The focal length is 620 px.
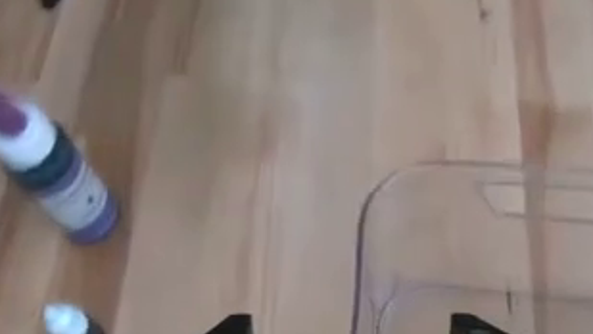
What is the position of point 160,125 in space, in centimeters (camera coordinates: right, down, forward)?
(-8.6, -2.5, 39.7)

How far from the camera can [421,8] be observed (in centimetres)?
43.0

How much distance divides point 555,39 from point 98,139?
0.298 m

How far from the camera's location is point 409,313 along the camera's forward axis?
32.2cm

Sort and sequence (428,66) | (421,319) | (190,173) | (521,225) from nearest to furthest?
(421,319) < (521,225) < (190,173) < (428,66)

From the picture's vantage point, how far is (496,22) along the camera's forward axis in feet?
1.377

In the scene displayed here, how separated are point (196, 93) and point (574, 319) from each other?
0.855 ft

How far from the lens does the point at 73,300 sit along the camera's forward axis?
0.340 metres

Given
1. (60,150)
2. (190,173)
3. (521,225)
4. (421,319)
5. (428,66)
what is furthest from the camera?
(428,66)

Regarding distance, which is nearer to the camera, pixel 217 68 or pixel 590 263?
pixel 590 263

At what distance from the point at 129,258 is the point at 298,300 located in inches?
3.95

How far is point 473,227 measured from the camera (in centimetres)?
34.6

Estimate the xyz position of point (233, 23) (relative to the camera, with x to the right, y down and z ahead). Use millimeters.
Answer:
(-43, -96, 436)

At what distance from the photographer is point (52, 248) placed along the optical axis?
1.173 feet

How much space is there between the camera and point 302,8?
0.438 metres

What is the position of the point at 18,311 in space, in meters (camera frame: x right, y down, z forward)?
(-0.155, 0.081, 0.339)

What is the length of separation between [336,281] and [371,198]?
0.055 metres

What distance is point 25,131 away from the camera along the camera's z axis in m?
0.282

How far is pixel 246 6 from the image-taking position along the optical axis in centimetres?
44.2

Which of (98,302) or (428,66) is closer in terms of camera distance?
(98,302)

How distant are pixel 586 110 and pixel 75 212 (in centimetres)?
30.2

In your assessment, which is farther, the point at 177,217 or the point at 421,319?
the point at 177,217

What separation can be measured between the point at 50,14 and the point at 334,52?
20.5 centimetres
